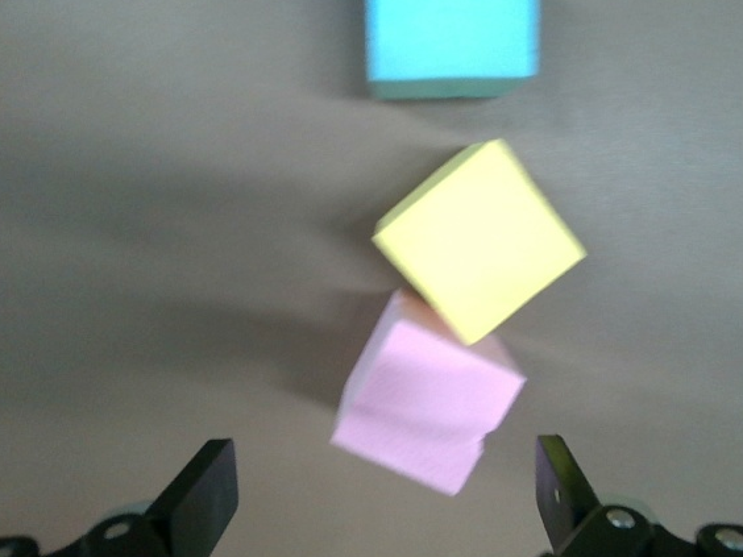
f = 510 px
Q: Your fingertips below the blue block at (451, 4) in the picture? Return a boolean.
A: true
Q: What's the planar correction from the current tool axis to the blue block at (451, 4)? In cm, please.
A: right: 2.2 centimeters and up: 14.9 centimeters
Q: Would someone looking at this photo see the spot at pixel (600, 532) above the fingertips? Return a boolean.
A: false
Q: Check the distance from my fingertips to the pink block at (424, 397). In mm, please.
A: 49 millimeters
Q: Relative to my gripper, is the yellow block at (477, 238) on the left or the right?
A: right
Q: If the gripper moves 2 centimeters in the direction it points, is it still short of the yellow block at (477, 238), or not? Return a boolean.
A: true
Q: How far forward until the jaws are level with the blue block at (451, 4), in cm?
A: 4.1 centimeters
